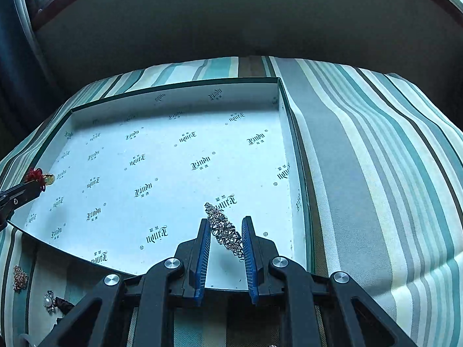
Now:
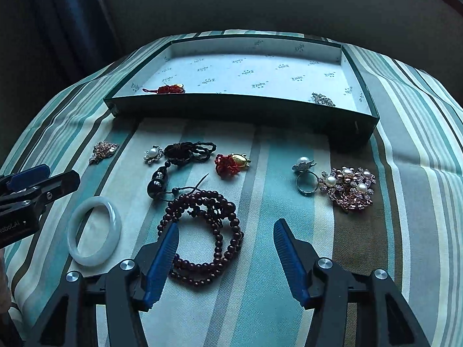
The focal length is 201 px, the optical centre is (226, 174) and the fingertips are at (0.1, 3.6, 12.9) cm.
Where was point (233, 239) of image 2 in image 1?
out of view
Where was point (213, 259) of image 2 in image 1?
out of view
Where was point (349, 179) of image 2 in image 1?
out of view
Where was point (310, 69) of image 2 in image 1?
[226, 135]
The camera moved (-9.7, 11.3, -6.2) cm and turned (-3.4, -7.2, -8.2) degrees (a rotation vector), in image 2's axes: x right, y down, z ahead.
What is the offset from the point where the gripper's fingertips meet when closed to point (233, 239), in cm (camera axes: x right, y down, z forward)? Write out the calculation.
Same point in image 1: out of view, so can't triangulate
Depth ≈ 12.9 cm
Right of the camera = (x - centre x) × depth / focal length = (233 - 226) × 12.9 / 201 = 0.4 cm
Down from the camera = (y - centre y) × depth / focal length = (239 - 174) × 12.9 / 201 = 4.2 cm
From the fingertips = (right, down, depth) - fingertips = (0.4, 4.2, 12.9) - (0.1, 3.6, 12.9) = (0.3, 0.6, 0.0) cm
Would the fingertips close on that exact spot? yes
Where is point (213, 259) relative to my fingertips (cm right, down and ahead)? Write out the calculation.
Same point in image 1: out of view, so can't triangulate
Depth ≈ 12.5 cm
Right of the camera ≈ -0.9 cm
Down from the camera ≈ 5.7 cm
From the fingertips = (right, down, depth) - fingertips = (-0.9, 5.7, 12.5) - (0.1, 3.6, 12.9) = (-1.0, 2.1, -0.4) cm
Would the fingertips close on that exact spot? no
